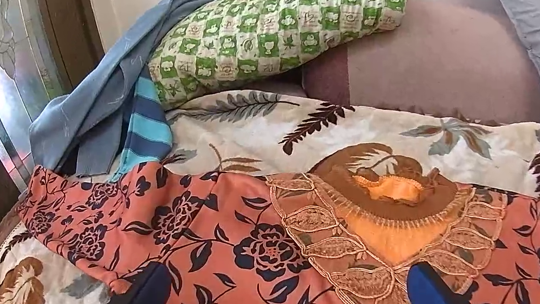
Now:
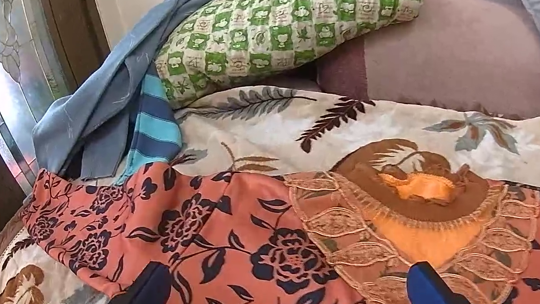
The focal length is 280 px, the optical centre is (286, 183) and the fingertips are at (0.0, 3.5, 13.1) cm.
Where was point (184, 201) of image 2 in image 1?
[175, 198]
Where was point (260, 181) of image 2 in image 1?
[244, 180]
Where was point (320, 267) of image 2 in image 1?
[295, 258]
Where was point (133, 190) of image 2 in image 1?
[128, 187]
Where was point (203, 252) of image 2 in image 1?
[192, 244]
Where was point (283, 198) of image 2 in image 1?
[264, 196]
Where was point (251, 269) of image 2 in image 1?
[234, 259]
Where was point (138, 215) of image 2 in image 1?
[133, 210]
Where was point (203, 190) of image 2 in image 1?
[192, 188]
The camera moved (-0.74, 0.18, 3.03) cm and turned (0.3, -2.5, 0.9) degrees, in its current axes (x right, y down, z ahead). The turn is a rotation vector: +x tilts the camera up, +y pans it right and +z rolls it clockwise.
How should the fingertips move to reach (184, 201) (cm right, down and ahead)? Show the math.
In image 1: (175, 198)
Lens distortion: small
Without the rotation = (175, 198) rotated by (-0.3, 2.5, -0.9) degrees = (189, 201)
Parallax in x = 189 - 184 = 5 px, too small to triangulate
Estimated depth ~ 30.0 cm
Right of the camera ~ -11.5 cm
Down from the camera ~ 2.1 cm
From the fingertips = (right, down, depth) - fingertips = (-11.5, 2.1, 30.0) - (0.0, 3.5, 13.1) = (-11.5, -1.4, 16.9) cm
Between the fingers? no
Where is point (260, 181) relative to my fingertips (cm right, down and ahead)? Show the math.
In image 1: (244, 180)
Lens distortion: small
Without the rotation = (244, 180) rotated by (-0.3, 2.5, -0.9) degrees = (256, 182)
Parallax in x = 256 - 260 = -4 px, too small to triangulate
Estimated depth ~ 29.3 cm
Right of the camera = (x - centre x) * depth / focal length = (260 - 286) * 29.3 / 280 = -2.7 cm
Down from the camera = (y - centre y) * depth / focal length = (181 - 183) * 29.3 / 280 = -0.2 cm
From the fingertips = (right, down, depth) - fingertips = (-2.7, -0.2, 29.3) - (0.0, 3.5, 13.1) = (-2.7, -3.7, 16.2) cm
Between the fingers? no
